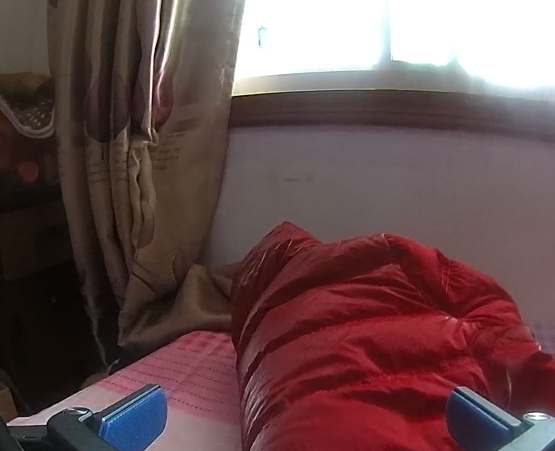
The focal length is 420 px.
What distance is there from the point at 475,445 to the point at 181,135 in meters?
1.022

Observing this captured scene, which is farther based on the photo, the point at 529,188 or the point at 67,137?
the point at 67,137

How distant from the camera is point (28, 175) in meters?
1.151

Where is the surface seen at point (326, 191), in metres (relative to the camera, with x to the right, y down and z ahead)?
(0.107, -0.076, 0.946)

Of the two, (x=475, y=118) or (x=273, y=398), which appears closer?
(x=273, y=398)

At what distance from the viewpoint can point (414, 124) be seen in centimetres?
83.9

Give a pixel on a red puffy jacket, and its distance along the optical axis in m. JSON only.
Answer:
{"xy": [371, 341], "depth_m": 0.280}

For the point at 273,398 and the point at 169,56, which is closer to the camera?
the point at 273,398

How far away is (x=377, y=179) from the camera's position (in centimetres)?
88.9

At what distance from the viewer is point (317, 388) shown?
0.899 feet

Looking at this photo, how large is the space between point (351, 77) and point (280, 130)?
0.206 metres

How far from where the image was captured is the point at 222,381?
0.618 meters

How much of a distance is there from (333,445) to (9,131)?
129.6cm

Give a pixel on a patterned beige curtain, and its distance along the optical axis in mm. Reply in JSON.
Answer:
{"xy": [132, 149], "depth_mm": 985}

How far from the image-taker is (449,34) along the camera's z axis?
806mm

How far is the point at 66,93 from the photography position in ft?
3.261

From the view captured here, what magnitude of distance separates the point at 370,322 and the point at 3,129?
1249mm

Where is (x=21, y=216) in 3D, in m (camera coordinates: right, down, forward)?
(-0.772, -0.059, 1.125)

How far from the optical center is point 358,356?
0.906 feet
